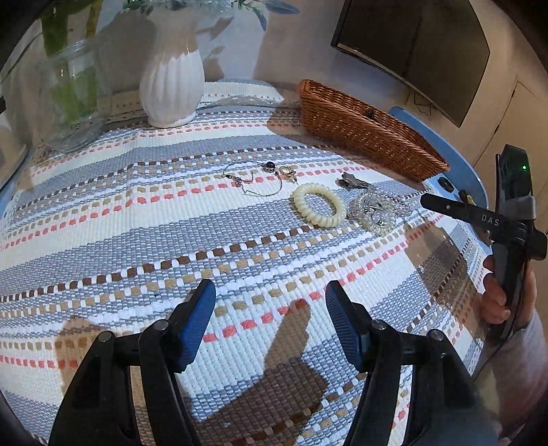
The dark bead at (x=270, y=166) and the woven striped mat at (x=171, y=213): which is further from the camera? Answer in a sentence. Depth comparison of the dark bead at (x=270, y=166) and the woven striped mat at (x=171, y=213): the farther is the dark bead.
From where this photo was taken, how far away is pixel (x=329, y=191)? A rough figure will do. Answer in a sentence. The camera is separated from pixel (x=329, y=191) by 0.21 m.
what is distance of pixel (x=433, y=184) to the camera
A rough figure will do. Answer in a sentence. Pixel (x=433, y=184) sits 0.34 m from the camera.
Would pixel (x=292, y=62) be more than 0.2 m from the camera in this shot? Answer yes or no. yes
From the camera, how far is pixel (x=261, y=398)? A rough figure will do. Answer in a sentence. Pixel (x=261, y=398) sits 0.09 m from the camera.
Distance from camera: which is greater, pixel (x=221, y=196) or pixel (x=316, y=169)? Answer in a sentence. Out of pixel (x=221, y=196) and pixel (x=316, y=169), the one further from the camera is pixel (x=316, y=169).
